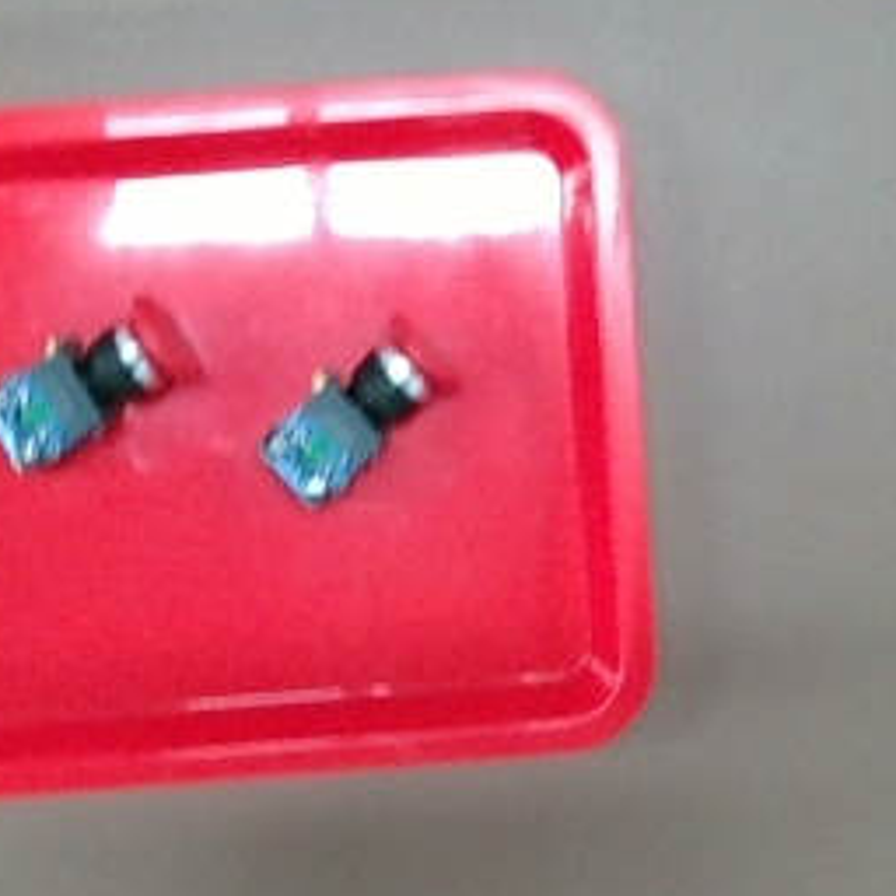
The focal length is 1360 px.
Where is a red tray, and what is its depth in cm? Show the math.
Position in the image: (201, 691)
Edge pixels: (179, 100), (234, 776)
Span in the image = √((234 − 179)² + (776 − 100)²) = 678 px
Physical span ≈ 26.1 cm
Depth = focal length × physical span / span in the image = 1360 × 26.1 / 678 = 52.4 cm
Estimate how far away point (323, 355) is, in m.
0.546
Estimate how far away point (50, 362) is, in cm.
51.2
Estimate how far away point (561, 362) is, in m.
0.550
